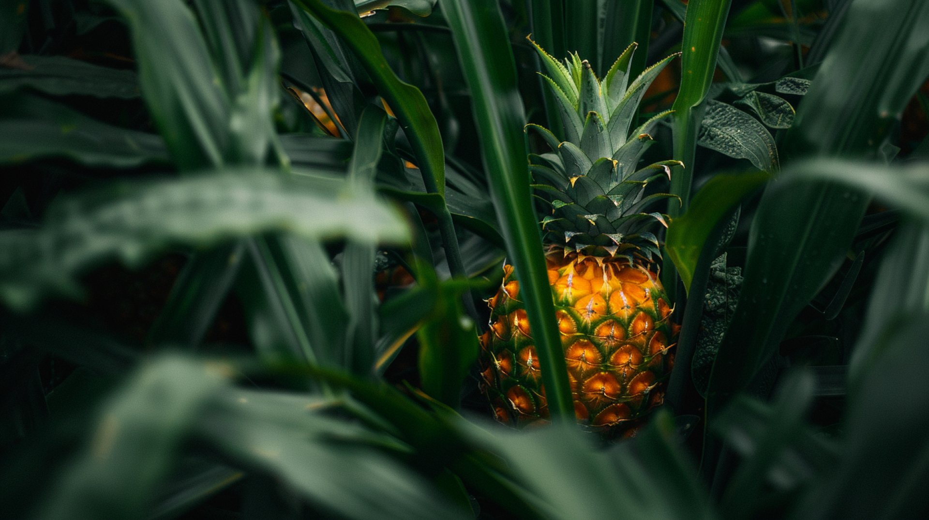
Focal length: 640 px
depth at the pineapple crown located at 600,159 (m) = 0.393
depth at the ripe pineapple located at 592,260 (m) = 0.423
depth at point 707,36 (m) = 0.384
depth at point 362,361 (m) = 0.256
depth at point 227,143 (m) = 0.239
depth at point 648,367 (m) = 0.411
